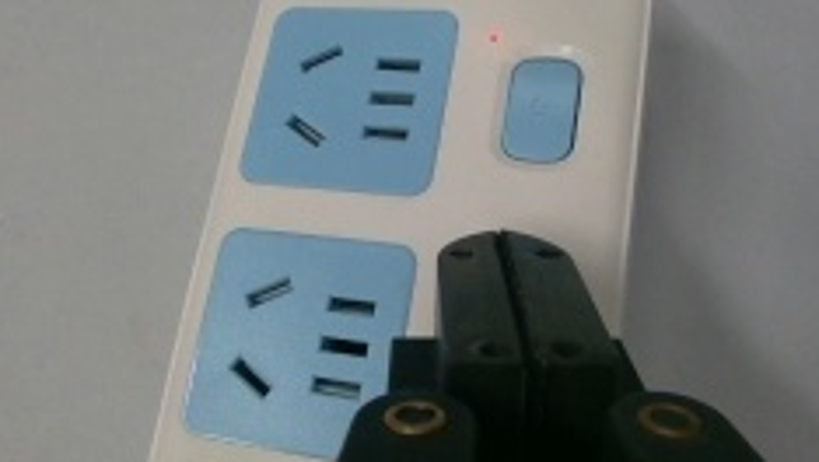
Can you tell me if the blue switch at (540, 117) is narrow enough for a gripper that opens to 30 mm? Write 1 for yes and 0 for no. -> 1
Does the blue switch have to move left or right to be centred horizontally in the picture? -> left
